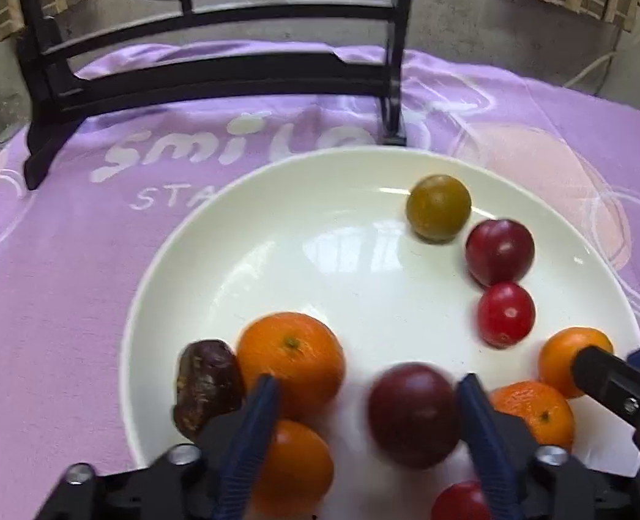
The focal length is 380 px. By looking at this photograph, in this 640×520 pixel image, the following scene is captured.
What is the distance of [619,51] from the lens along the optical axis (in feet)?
2.15

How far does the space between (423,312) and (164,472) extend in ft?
0.50

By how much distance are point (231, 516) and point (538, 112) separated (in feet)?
1.33

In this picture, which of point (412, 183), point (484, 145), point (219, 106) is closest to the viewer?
point (412, 183)

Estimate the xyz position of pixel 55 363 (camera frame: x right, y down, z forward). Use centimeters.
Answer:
(-15.7, 5.5, 17.5)

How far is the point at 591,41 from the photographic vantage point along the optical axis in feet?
2.21

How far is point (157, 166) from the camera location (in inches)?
10.80

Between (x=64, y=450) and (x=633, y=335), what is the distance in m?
0.31

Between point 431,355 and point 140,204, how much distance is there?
0.711 ft

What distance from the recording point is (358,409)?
0.16 metres

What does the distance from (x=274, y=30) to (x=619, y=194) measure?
85.4 centimetres

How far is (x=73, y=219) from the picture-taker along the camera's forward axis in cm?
24.4

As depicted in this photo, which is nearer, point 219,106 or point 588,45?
point 219,106

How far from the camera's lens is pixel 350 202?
0.758 ft

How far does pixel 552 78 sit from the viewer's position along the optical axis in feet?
2.62

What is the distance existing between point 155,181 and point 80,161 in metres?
0.12

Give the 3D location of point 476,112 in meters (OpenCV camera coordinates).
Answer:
(0.144, -0.143, 0.317)

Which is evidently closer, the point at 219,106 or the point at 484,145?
the point at 484,145

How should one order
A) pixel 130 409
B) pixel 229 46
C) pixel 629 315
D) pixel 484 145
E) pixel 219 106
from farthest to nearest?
1. pixel 229 46
2. pixel 219 106
3. pixel 484 145
4. pixel 629 315
5. pixel 130 409

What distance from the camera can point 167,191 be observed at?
253 mm

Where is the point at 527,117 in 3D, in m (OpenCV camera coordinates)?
(0.199, -0.146, 0.311)

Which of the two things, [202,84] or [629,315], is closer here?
[629,315]

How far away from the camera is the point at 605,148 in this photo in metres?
0.29
